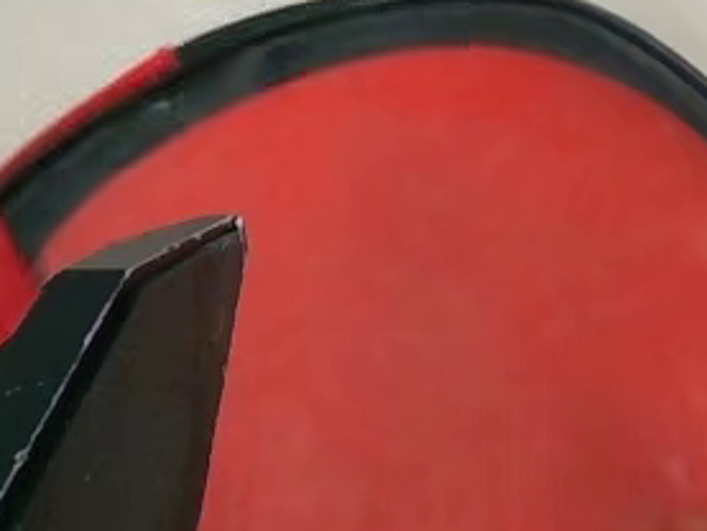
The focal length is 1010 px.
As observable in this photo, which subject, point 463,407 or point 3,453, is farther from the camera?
point 463,407

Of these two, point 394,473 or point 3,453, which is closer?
point 3,453

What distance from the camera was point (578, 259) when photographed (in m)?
0.208

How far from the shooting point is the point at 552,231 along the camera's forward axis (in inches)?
8.33

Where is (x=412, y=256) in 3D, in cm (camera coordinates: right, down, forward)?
(1.3, -0.2, 21.1)

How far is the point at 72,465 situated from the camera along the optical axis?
0.069m

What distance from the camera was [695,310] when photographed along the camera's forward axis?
0.200 meters

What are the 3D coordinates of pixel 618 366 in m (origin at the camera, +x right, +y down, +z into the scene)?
(0.052, 0.020, 0.197)

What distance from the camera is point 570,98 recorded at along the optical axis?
0.739 feet

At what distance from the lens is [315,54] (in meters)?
0.236

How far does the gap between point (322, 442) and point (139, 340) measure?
0.117m

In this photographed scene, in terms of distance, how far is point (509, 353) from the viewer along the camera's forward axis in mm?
200

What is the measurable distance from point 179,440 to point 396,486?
106 mm

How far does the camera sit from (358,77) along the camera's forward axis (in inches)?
9.15

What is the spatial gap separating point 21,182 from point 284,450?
8.4 centimetres

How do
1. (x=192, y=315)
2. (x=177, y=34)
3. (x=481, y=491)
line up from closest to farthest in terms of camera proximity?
(x=192, y=315) → (x=481, y=491) → (x=177, y=34)

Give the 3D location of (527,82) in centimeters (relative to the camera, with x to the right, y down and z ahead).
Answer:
(4.0, -4.2, 22.8)

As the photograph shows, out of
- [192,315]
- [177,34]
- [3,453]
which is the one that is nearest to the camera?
[3,453]

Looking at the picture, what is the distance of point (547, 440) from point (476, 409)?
0.047ft

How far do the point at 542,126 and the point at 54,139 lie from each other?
0.354 ft

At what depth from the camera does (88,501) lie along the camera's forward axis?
0.072 m

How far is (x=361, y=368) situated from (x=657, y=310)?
6.0cm
